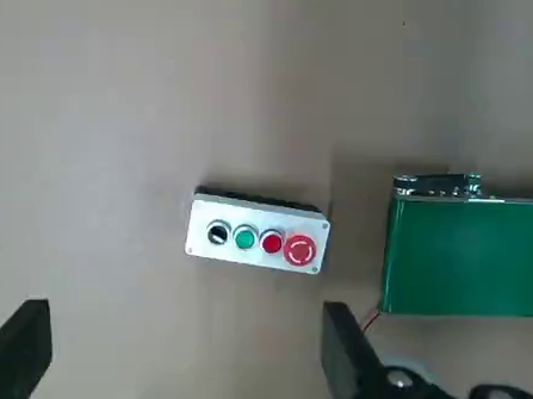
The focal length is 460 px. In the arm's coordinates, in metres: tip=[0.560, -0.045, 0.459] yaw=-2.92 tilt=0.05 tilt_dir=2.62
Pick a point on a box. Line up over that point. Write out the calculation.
Box: at (259, 232)
Where the gripper would land: (201, 142)
Error right in the image: about 0.070 m
Error up in the image: about -0.103 m
Image right, in the arm's axes = (cos(yaw), sin(yaw)) = (cos(-2.92), sin(-2.92)) = (-0.976, -0.220)
Image up, in the arm's axes = (-sin(yaw), cos(yaw)) = (0.220, -0.976)
Move = error right * image right + error up * image up = 0.070 * (-0.976, -0.220) + (-0.103) * (0.220, -0.976) = (-0.091, 0.085) m
New position = tip + move = (0.560, -0.045) + (-0.091, 0.085) = (0.469, 0.040) m
Length of the move = sqrt((-0.091)^2 + 0.085^2) = 0.125 m
Lined up before the move (within 0.02 m)? 0.125 >= 0.02, so no
